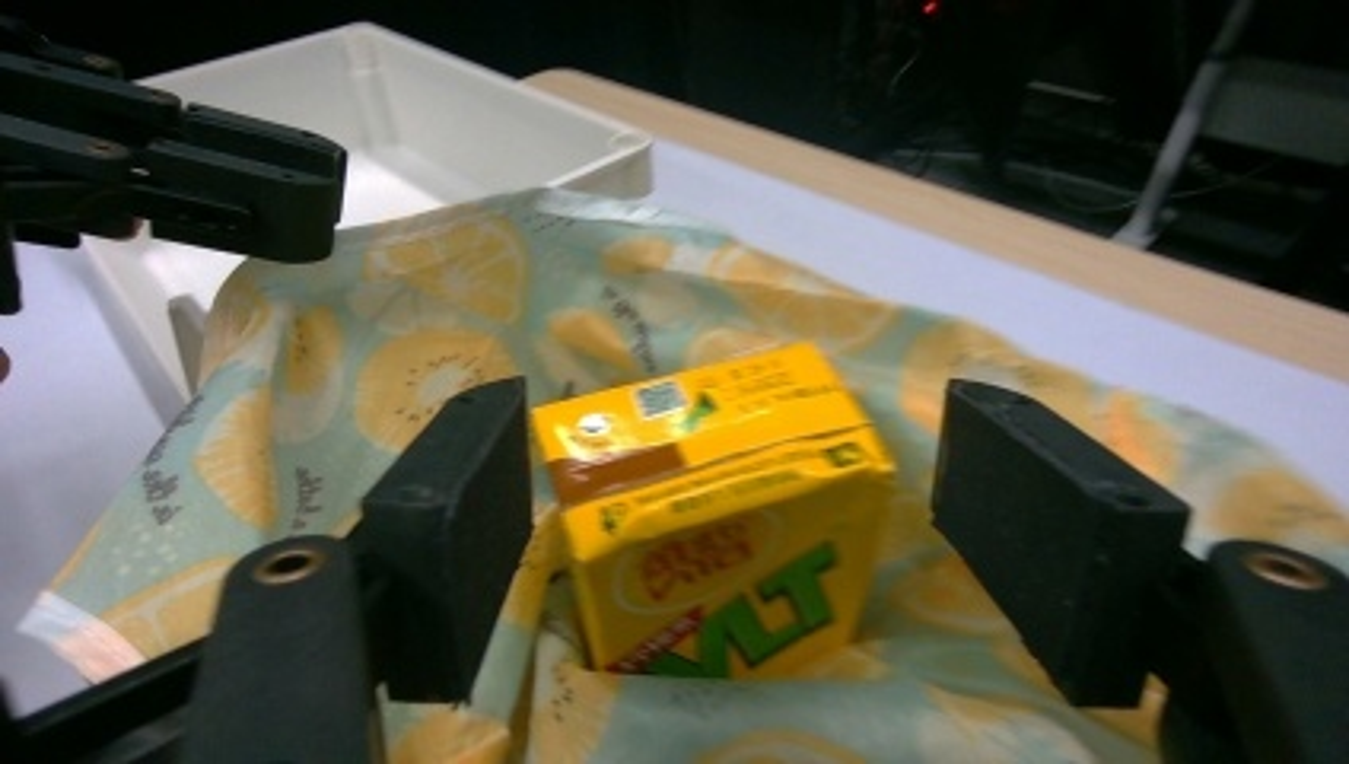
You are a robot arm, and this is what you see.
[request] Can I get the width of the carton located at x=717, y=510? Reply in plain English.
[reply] The carton located at x=717, y=510 has a width of 6.4 cm.
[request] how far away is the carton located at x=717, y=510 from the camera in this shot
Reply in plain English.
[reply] From the lens, the carton located at x=717, y=510 is about 12.7 cm away.
